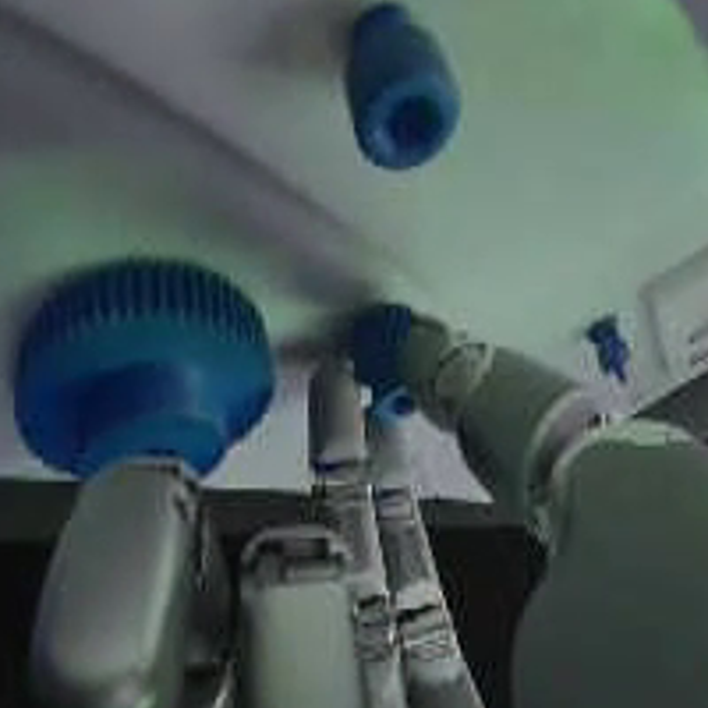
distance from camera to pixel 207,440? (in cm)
11.1 centimeters

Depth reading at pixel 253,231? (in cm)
10.1 centimeters

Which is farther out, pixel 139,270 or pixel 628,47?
pixel 139,270

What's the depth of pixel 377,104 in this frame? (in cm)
5.7 centimeters

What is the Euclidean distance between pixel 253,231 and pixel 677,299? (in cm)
15.5 centimeters

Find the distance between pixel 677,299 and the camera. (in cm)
16.0 centimeters

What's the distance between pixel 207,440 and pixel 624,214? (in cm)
11.6 centimeters

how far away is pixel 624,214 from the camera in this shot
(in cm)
11.7 centimeters

